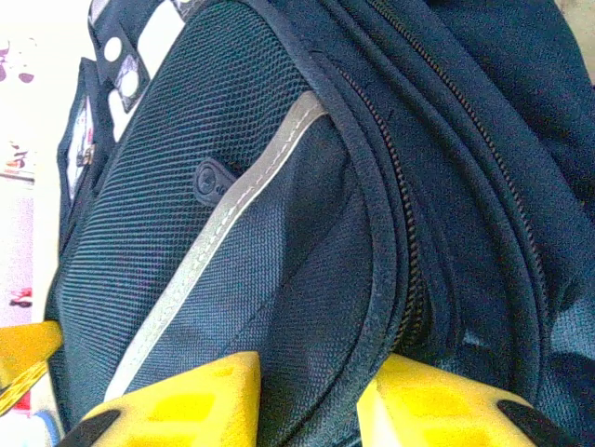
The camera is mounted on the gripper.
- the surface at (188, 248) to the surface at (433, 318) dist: 7.8 centimeters
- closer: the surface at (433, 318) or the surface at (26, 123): the surface at (433, 318)
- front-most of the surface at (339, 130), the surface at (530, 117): the surface at (339, 130)
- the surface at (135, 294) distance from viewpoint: 13.6 centimeters
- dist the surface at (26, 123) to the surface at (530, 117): 71.8 centimeters
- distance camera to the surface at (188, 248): 12.0 centimeters
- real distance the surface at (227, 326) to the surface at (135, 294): 5.1 centimeters
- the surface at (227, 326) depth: 10.6 centimeters
